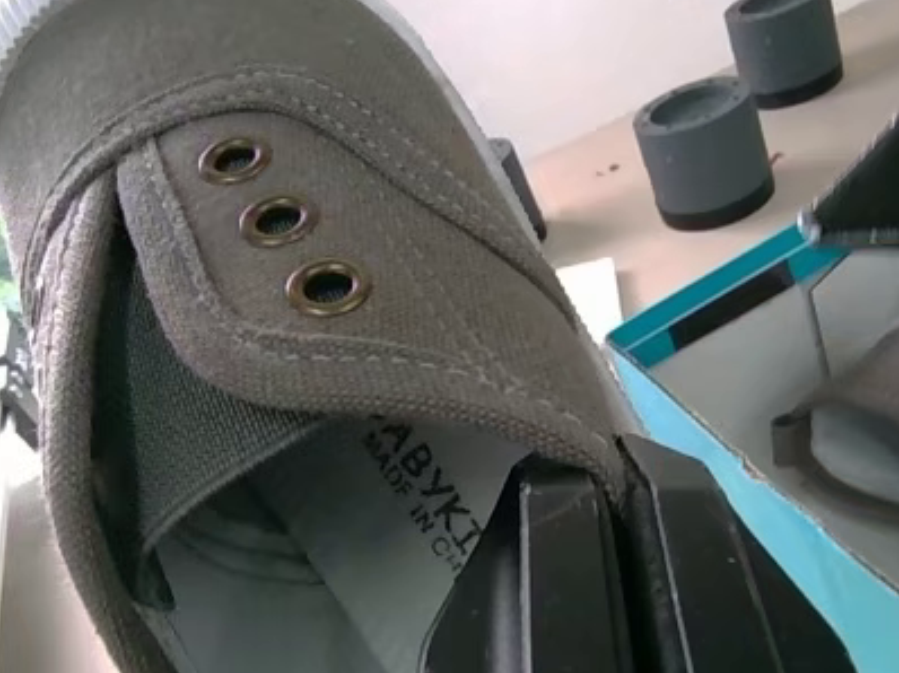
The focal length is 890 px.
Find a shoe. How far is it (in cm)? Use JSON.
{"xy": [306, 328], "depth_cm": 8.3}
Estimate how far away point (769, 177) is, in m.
0.47
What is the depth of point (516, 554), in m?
0.07
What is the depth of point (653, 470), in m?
0.09
